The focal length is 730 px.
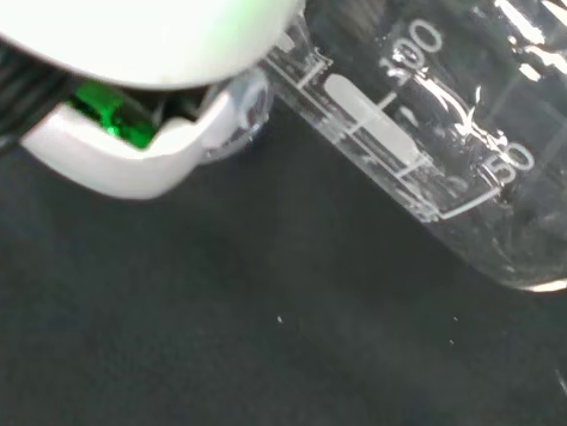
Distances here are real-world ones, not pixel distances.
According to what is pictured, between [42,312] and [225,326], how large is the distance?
2.31 inches

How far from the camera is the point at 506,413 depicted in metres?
0.24

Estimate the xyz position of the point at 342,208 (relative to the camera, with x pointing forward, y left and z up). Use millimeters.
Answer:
(253, -21, 1)

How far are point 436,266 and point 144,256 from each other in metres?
0.10

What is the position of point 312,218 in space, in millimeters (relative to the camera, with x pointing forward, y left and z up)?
(252, -10, -2)

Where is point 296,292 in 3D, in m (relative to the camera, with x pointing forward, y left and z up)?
(0.245, -0.004, -0.027)

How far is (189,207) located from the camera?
0.25 meters

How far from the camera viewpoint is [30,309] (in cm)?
24.1

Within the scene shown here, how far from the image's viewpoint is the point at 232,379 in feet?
0.78

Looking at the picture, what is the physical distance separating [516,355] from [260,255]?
0.09 m

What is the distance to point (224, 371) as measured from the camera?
23.7 cm

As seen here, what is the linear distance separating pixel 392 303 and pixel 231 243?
2.30 inches

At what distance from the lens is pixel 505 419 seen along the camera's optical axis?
0.23 meters

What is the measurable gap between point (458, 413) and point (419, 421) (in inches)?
0.53

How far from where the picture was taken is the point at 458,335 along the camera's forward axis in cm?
24.2

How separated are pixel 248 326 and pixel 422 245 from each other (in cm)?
6.6

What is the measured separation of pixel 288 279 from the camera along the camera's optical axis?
0.25 meters

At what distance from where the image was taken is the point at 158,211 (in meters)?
0.25
